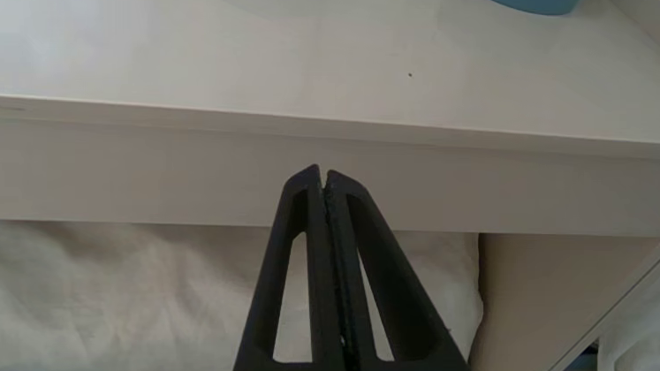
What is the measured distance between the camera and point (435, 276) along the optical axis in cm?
70.5

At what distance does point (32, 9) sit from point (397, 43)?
0.250 meters

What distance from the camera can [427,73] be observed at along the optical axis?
1.343 ft

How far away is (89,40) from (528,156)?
292mm

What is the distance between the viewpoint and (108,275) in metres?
0.592

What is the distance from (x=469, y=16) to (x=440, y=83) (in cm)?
12.6

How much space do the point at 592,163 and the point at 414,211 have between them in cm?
12.4

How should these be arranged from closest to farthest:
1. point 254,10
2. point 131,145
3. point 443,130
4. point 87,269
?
point 131,145
point 443,130
point 254,10
point 87,269

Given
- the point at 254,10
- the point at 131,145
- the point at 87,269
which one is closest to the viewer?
the point at 131,145

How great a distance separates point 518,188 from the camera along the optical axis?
1.378 ft

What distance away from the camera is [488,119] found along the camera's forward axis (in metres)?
0.381

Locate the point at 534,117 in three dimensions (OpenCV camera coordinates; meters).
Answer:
(0.134, -0.045, 0.399)

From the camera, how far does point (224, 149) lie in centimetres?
34.1

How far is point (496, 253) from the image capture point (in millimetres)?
755

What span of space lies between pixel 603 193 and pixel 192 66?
311 mm

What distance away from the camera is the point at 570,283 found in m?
0.629

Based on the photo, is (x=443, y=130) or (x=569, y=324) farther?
(x=569, y=324)

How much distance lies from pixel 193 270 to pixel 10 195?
0.280 meters

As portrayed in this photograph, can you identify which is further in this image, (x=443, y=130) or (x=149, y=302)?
(x=149, y=302)

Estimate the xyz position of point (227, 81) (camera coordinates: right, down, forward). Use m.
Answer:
(-0.062, -0.063, 0.346)

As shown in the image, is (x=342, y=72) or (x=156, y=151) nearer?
(x=156, y=151)

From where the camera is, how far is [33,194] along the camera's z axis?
34.0 centimetres

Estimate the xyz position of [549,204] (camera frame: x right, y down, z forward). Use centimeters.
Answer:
(16.0, 1.4, 44.0)
